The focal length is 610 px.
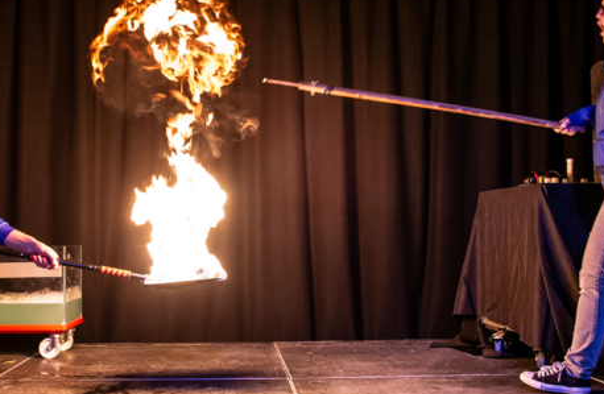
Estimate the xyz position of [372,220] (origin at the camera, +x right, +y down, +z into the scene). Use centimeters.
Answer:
(52, 18, 455)

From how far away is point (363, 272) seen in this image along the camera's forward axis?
4.53 metres

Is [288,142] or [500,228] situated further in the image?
[288,142]

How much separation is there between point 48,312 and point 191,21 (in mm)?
2144

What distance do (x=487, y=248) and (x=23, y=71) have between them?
11.5 ft

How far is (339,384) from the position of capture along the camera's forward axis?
301 cm

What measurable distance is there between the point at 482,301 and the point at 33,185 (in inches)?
127

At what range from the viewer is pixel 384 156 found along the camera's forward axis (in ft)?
15.0

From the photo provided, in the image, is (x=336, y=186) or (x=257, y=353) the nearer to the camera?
(x=257, y=353)

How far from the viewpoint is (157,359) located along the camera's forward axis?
362 centimetres

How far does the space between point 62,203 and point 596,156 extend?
3.52m

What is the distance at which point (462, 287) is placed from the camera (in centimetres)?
403

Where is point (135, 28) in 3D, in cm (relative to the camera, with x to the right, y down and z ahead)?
(-120, -121, 433)

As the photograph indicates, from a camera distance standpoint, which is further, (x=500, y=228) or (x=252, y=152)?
(x=252, y=152)

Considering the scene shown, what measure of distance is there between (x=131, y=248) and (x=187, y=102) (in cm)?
115

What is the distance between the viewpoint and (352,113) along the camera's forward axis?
15.2ft

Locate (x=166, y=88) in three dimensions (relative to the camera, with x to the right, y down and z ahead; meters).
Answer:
(-1.00, -0.80, 4.48)

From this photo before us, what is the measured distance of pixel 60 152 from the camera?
449cm

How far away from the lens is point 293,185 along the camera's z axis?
14.9 feet

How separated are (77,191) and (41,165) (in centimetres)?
33

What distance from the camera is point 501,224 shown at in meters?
3.67
